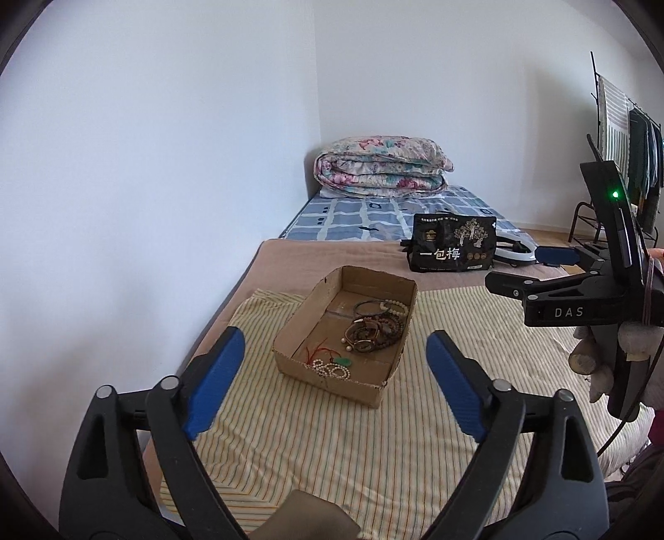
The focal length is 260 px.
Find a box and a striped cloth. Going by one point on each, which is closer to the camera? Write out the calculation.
Box: pixel (323, 315), depth ≈ 48.6 cm
Striped cloth: pixel (390, 464), depth ≈ 23.5 cm
Depths: 23.5 < 48.6
Closer to the camera: striped cloth
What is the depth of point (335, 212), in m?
1.13
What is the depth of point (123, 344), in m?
0.26
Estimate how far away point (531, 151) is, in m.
1.44
